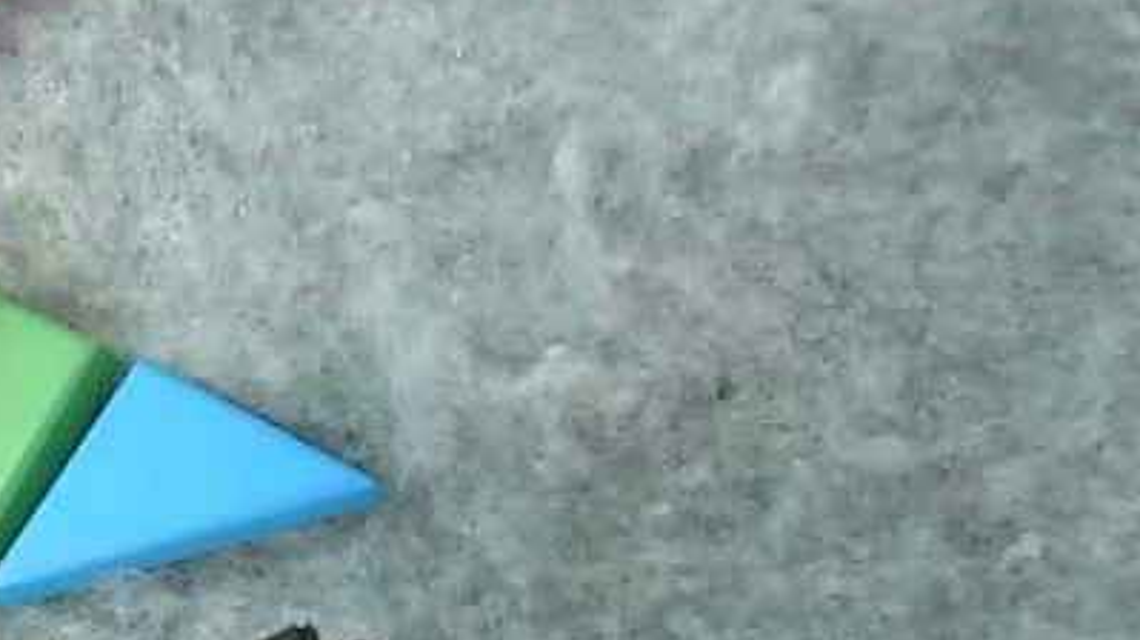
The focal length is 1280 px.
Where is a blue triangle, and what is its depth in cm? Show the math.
Pixel: (167, 481)
Endpoints: (133, 367), (185, 557)
Size in pixels = √((185 − 133)² + (557 − 367)²) = 197 px
Real size ≈ 2.4 cm
Depth = focal length × real size ÷ size in pixels = 1280 × 2.4 ÷ 197 = 15.6 cm
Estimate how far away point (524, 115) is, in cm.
16.5
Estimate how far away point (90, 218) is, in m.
0.172
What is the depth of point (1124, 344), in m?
0.147
